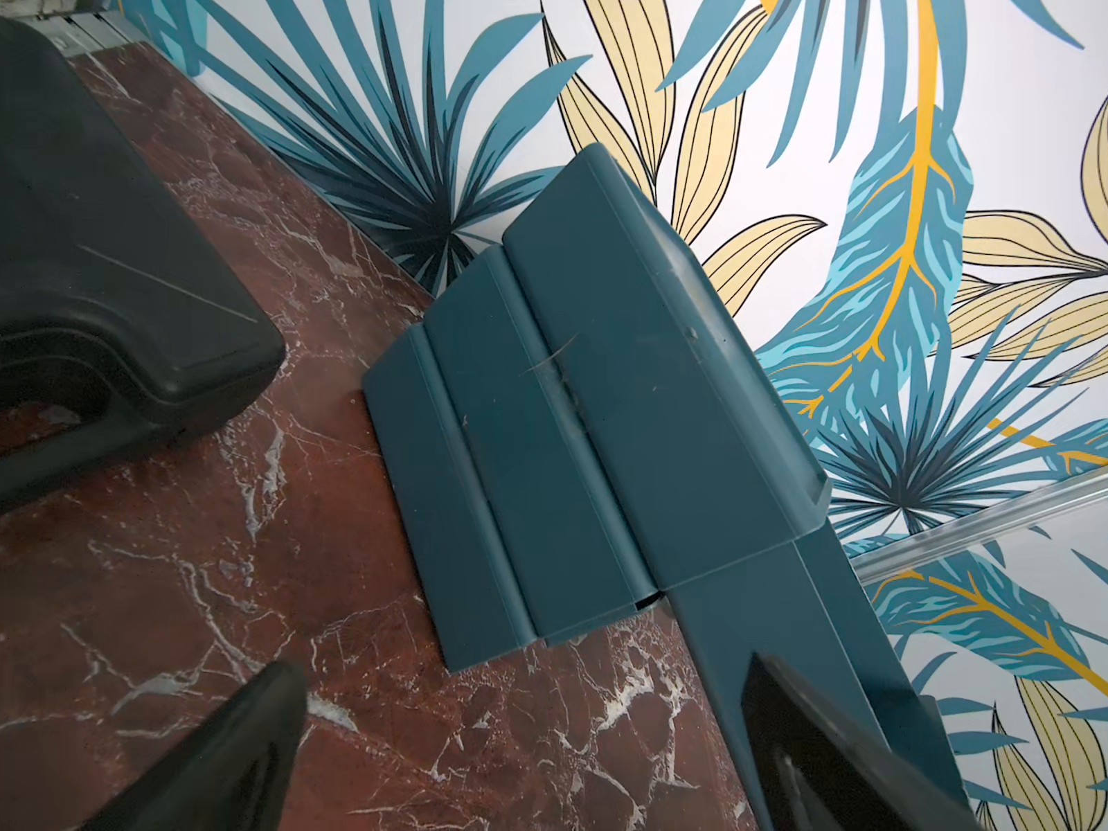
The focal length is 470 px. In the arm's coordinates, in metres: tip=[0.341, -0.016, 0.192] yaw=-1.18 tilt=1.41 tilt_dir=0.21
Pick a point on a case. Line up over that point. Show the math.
Case: pixel (3, 215)
Going straight down, the gripper lands at: (167, 819)
Gap right in the picture ≈ -0.158 m
Gap up in the picture ≈ 0.132 m
Picture right, in the arm's axes = (cos(yaw), sin(yaw)) = (cos(-1.18), sin(-1.18)) = (0.381, -0.925)
Picture up, in the arm's axes = (-sin(yaw), cos(yaw)) = (0.925, 0.381)
Move = gap right × picture right + gap up × picture up = -0.158 × (0.381, -0.925) + 0.132 × (0.925, 0.381) = (0.062, 0.196) m
Goal = tip + move = (0.341, -0.016) + (0.062, 0.196) = (0.403, 0.180) m
Length of the move = √(0.062² + 0.196²) = 0.206 m
Lined up already (within 0.02 m)? 0.206 ≥ 0.02, so no
